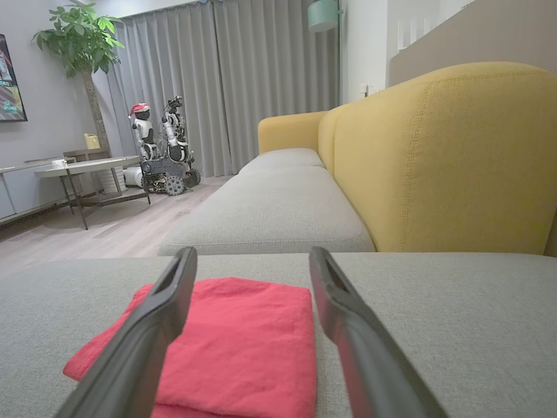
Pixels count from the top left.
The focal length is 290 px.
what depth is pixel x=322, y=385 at Approximately 0.240 metres.
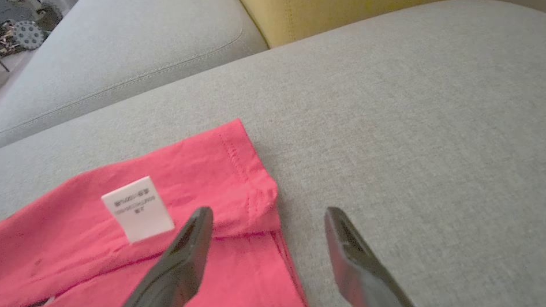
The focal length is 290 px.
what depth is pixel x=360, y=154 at Approximately 0.194 metres.
